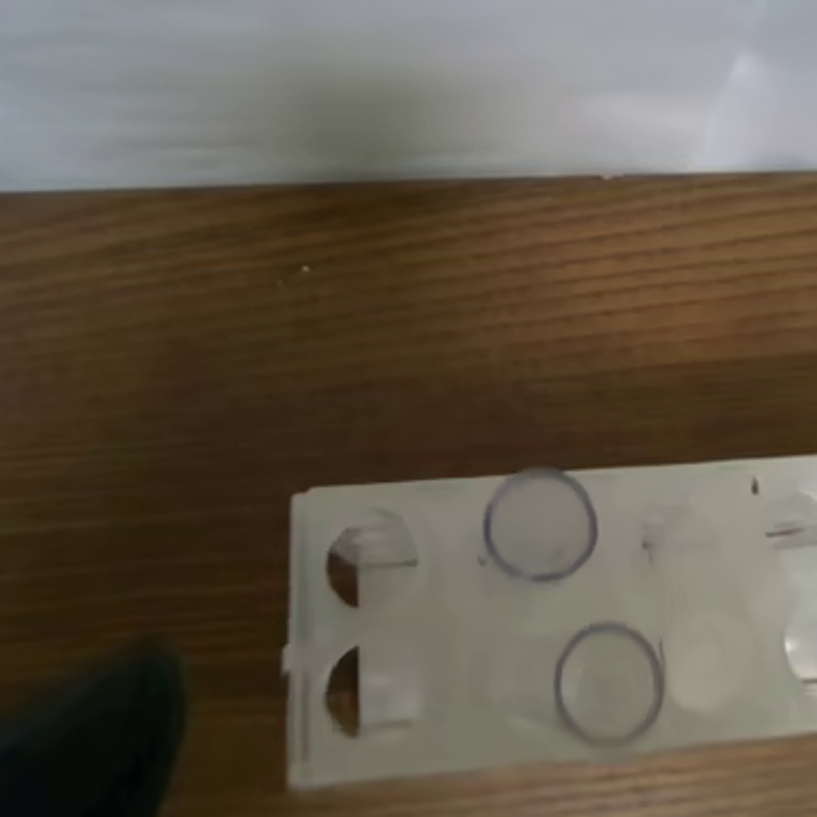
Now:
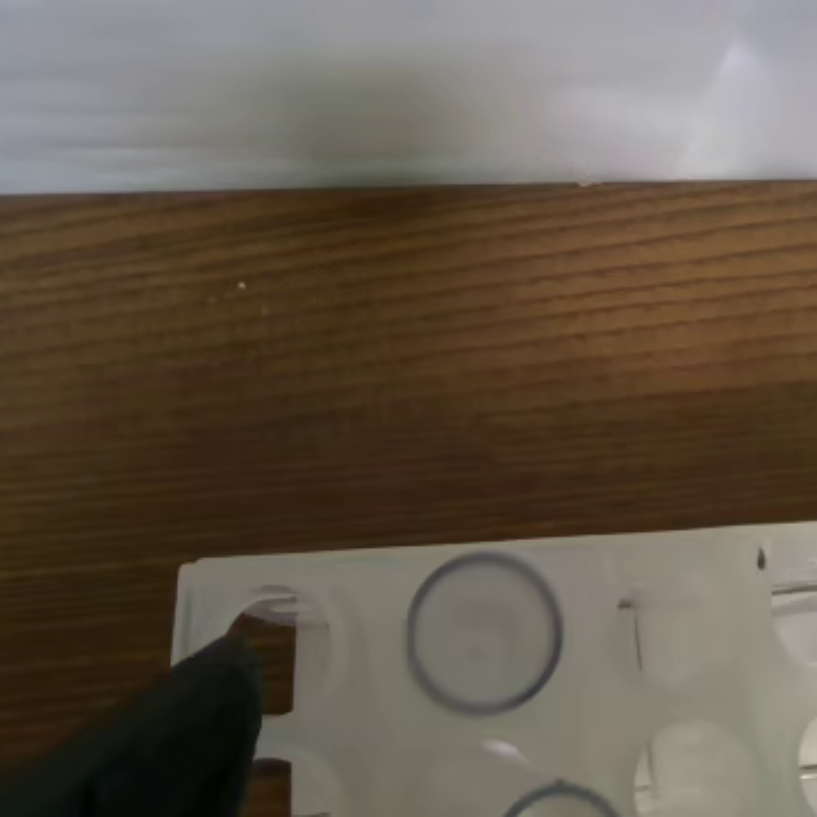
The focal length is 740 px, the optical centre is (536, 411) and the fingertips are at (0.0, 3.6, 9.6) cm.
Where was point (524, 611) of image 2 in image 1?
[570, 510]
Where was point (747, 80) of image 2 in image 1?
[753, 84]
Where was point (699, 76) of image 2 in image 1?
[710, 81]
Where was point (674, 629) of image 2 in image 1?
[685, 542]
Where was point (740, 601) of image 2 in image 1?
[739, 521]
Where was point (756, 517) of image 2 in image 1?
[752, 455]
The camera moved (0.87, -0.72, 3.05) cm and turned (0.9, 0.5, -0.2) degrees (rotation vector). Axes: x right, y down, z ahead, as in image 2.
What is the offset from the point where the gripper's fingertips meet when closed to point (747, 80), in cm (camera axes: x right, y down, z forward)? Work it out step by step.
In image 1: (753, 84)
Lens distortion: small
Without the rotation = (753, 84) rotated by (-0.9, -0.5, 0.2) degrees = (746, 99)
Parallax in y = 99 - 80 = 19 px
Pixels from centre = 99 - 411 = -312 px
Depth = (focal length · move down - pixels from centre · move ahead) / parallax = (740 · (-0.72) - (-312) · 3.05) / 19 = (-532.8 - (-951.6)) / 19 = 418.8 / 19 = 22.0 cm
Right of the camera = (x - centre x) · depth / focal length = (747 - 536) · 22.0 / 740 = 6.3 cm
Down from the camera = (y - centre y) · depth / focal length = (80 - 411) · 22.0 / 740 = -9.8 cm
From the fingertips = (right, down, depth) - fingertips = (6.3, -9.8, 22.0) - (0.0, 3.6, 9.6) = (6.3, -13.4, 12.4) cm
Is that point where the fingertips would close? no
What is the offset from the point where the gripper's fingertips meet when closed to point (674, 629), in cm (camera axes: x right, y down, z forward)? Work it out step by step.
In image 1: (685, 542)
Lens distortion: small
Without the rotation = (685, 542) rotated by (-0.9, -0.5, 0.2) degrees = (678, 554)
Parallax in y = 554 - 629 = -75 px
Pixels from centre = 554 - 411 = 143 px
Depth = (focal length · move down - pixels from centre · move ahead) / parallax = (740 · (-0.72) - 143 · 3.05) / (-75) = (-532.8 - 436.15) / (-75) = -968.95 / (-75) = 12.9 cm
Right of the camera = (x - centre x) · depth / focal length = (674 - 536) · 12.9 / 740 = 2.4 cm
Down from the camera = (y - centre y) · depth / focal length = (629 - 411) · 12.9 / 740 = 3.8 cm
From the fingertips = (right, down, depth) - fingertips = (2.4, 3.8, 12.9) - (0.0, 3.6, 9.6) = (2.4, 0.2, 3.3) cm
Is that point where the fingertips would close? no
